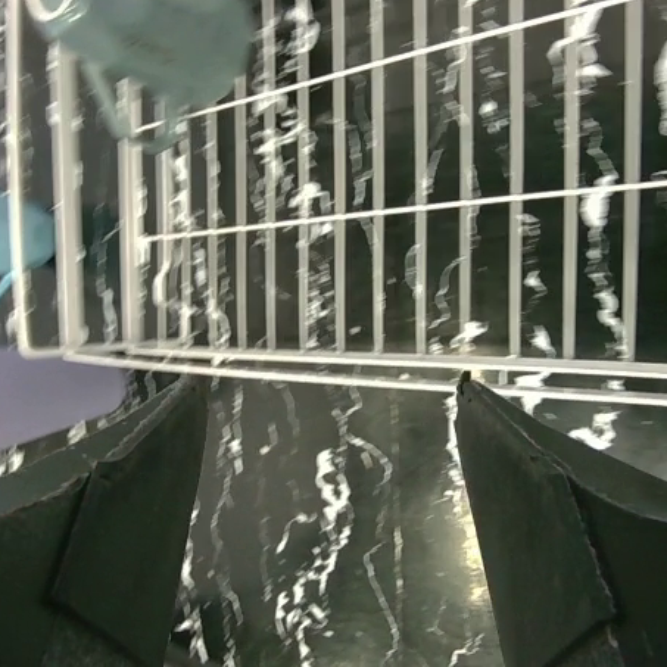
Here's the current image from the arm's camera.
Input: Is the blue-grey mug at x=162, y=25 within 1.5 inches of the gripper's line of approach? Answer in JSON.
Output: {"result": false}
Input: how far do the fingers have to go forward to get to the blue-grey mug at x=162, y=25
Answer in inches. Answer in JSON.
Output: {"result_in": 9.9}
